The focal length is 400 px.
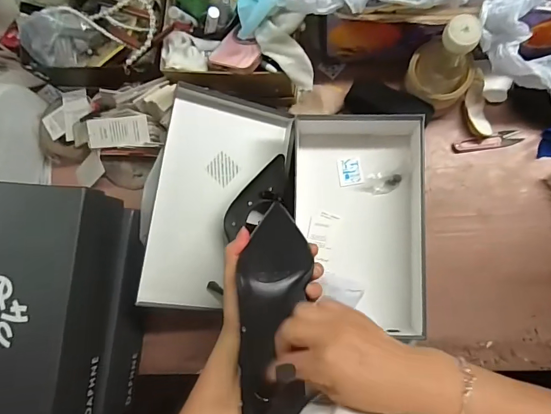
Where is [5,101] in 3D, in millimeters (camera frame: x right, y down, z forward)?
(-384, -151, 585)

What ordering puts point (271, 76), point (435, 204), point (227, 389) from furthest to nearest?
point (435, 204) > point (271, 76) > point (227, 389)

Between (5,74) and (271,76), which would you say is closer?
(271,76)

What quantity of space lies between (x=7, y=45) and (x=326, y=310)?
0.714 m

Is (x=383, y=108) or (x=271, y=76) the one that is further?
(x=383, y=108)

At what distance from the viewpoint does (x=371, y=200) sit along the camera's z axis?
603 millimetres

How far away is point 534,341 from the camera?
0.547 m

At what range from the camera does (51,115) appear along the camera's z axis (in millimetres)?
652

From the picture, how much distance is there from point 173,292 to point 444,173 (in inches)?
17.07

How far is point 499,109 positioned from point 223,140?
0.420 meters

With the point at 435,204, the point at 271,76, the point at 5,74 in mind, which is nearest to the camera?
the point at 271,76

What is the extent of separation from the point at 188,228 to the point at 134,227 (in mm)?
74

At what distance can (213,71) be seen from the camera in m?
0.561

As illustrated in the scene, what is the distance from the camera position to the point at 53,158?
67.4 cm

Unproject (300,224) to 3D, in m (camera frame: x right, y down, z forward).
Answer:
(0.039, 0.027, 0.607)

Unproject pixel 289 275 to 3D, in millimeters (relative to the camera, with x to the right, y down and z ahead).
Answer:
(14, 67, 391)

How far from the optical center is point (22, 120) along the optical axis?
622mm

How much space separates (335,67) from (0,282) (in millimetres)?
542

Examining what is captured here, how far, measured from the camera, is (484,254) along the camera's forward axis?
570mm

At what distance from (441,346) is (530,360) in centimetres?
12.0

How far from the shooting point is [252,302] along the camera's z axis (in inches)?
15.00

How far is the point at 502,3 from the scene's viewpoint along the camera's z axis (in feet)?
1.489

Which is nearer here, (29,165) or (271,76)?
(271,76)
